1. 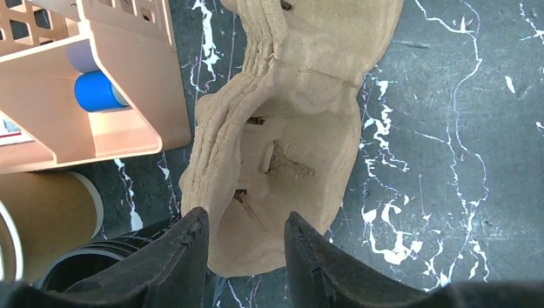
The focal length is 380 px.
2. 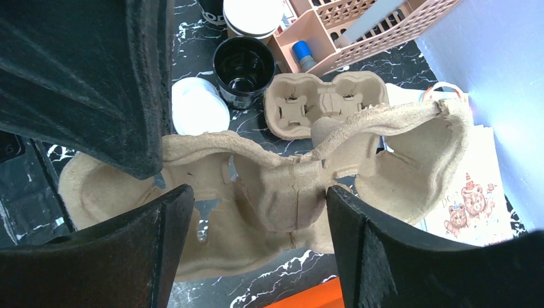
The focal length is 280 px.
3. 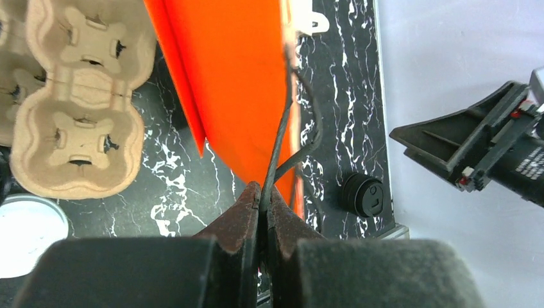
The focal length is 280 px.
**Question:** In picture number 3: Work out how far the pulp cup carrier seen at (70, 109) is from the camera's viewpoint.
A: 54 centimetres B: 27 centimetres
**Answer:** B: 27 centimetres

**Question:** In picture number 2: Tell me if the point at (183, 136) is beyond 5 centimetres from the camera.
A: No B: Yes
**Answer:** B: Yes

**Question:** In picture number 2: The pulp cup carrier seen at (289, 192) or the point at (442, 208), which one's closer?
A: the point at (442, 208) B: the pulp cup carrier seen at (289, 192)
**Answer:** B: the pulp cup carrier seen at (289, 192)

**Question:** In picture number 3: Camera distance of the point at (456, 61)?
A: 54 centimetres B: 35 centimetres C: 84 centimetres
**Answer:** A: 54 centimetres

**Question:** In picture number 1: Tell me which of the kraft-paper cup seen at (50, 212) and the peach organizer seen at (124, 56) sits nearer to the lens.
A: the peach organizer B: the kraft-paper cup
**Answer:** A: the peach organizer

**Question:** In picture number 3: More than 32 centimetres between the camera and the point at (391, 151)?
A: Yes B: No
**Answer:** A: Yes

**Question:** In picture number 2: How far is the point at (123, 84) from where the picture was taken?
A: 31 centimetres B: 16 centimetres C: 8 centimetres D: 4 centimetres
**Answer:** C: 8 centimetres

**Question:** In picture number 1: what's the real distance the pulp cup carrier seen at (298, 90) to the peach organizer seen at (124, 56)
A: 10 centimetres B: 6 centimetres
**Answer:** A: 10 centimetres

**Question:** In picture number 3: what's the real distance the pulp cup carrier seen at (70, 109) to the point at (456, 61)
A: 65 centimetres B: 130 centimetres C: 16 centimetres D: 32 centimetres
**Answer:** A: 65 centimetres

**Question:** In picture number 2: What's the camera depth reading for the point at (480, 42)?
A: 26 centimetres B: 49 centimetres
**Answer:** B: 49 centimetres

